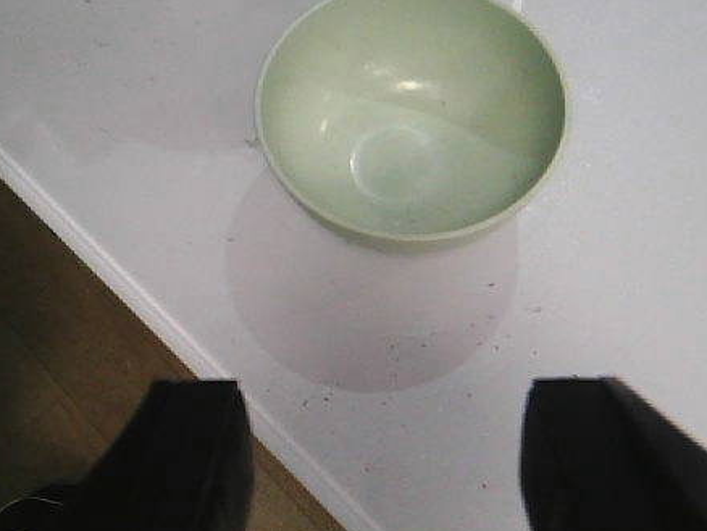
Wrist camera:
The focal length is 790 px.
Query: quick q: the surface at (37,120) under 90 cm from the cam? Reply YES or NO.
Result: YES
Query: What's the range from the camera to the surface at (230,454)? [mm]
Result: Around 100 mm.
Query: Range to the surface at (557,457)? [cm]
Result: I'd say 10 cm.
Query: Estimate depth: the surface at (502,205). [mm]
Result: Around 342 mm.
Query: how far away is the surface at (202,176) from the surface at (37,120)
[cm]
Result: That's roughly 9 cm.
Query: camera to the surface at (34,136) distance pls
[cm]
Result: Somewhere near 40 cm.
